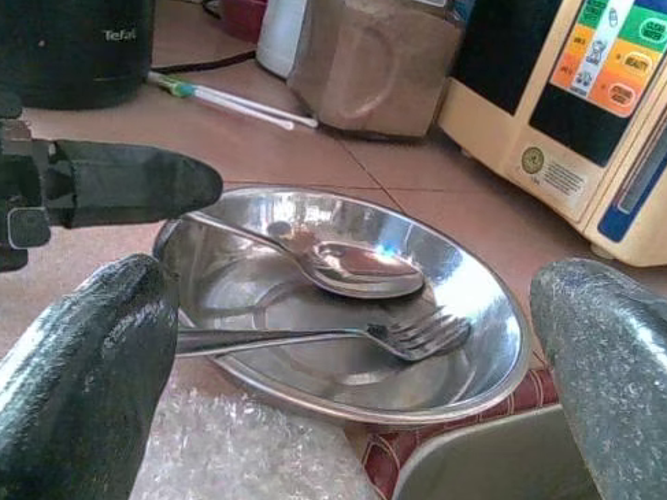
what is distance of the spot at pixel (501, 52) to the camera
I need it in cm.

42.2 cm

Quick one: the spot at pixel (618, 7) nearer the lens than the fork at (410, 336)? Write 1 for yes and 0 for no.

0

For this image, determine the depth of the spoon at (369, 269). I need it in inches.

11.5 in

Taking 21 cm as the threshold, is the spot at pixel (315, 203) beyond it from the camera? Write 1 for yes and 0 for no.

1

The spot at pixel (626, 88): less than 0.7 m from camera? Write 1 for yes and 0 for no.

1

